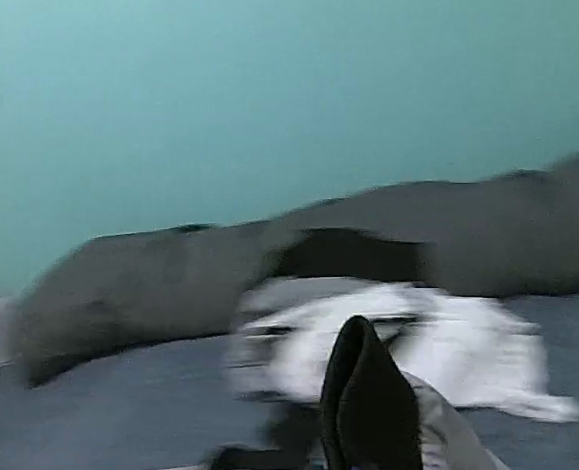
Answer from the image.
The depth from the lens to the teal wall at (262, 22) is 108cm.
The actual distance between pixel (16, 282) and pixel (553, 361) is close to 162cm.
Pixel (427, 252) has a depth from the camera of 80cm.
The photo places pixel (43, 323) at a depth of 98cm.
